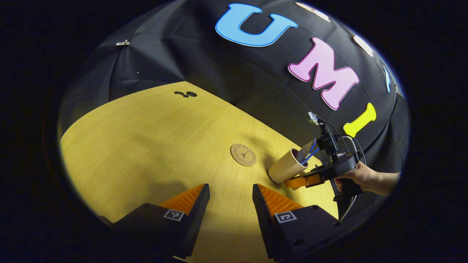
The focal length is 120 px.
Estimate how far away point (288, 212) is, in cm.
6.8
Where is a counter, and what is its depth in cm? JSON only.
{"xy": [146, 146], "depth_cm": 19.8}
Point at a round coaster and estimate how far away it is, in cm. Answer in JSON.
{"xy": [243, 155], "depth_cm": 33.4}
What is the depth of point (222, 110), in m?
0.511
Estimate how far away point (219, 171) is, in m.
0.253
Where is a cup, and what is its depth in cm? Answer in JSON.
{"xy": [287, 166], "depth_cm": 26.8}
